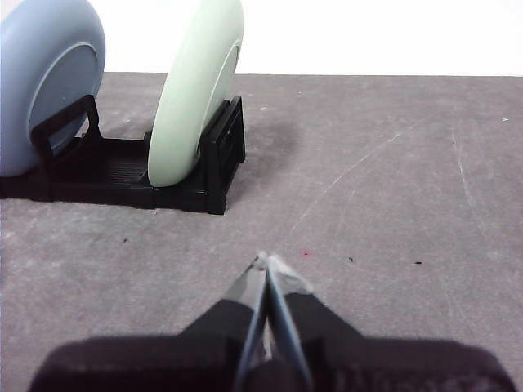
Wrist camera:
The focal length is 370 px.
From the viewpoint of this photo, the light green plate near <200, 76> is 11 inches away.
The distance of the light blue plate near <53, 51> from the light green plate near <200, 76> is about 6 inches.
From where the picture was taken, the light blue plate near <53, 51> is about 12 inches away.
